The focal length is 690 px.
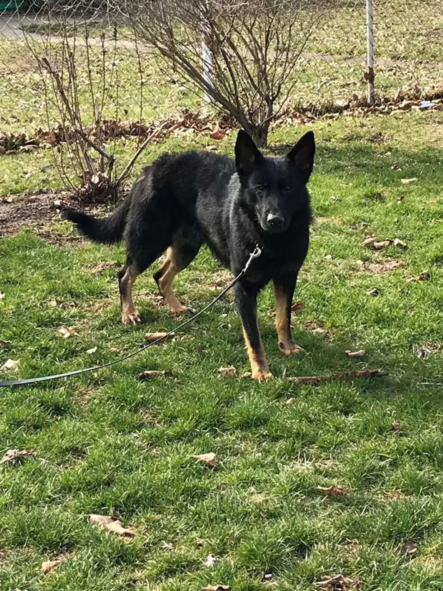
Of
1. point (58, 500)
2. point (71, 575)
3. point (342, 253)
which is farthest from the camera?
point (342, 253)

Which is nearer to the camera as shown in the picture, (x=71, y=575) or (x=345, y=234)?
(x=71, y=575)

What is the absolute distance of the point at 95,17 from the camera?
8086 mm

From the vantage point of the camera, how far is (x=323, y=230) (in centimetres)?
685

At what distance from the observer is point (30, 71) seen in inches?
582

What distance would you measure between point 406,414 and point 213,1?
232 inches

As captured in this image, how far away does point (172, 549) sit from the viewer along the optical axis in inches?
122

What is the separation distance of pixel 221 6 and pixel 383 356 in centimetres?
518

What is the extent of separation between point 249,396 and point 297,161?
1543 millimetres

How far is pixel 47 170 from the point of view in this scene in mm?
9289

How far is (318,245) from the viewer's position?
6.50 meters

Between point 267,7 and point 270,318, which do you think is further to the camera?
point 267,7

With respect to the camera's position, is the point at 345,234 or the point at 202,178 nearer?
the point at 202,178

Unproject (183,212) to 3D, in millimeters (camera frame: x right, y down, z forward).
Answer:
(-288, -637, 5293)

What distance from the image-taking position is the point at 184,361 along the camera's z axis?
4852 mm

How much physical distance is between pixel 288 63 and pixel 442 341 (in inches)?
224

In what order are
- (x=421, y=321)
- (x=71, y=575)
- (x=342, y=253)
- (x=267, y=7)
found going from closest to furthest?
(x=71, y=575) → (x=421, y=321) → (x=342, y=253) → (x=267, y=7)

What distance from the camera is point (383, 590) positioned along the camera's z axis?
9.12ft

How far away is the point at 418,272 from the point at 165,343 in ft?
7.30

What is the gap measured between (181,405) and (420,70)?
34.0 feet

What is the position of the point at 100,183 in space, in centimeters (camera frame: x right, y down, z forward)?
(-140, -129, 801)

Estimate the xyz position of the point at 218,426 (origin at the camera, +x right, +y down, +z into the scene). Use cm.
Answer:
(-2, 77, 407)

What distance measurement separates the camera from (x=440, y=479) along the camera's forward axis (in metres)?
3.41
